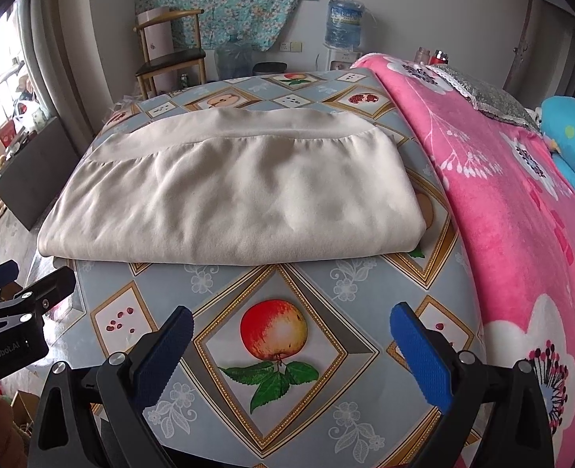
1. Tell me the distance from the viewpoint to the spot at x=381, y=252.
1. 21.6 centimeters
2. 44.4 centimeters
1
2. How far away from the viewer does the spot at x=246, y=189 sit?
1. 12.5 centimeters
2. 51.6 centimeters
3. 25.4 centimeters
3
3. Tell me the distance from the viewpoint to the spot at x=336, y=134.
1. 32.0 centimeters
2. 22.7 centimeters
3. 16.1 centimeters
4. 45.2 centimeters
1
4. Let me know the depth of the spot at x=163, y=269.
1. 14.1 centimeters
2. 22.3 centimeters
2
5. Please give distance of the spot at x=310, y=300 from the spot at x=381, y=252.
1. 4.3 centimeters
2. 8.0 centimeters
2
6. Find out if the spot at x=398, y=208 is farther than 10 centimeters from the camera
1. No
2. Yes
2
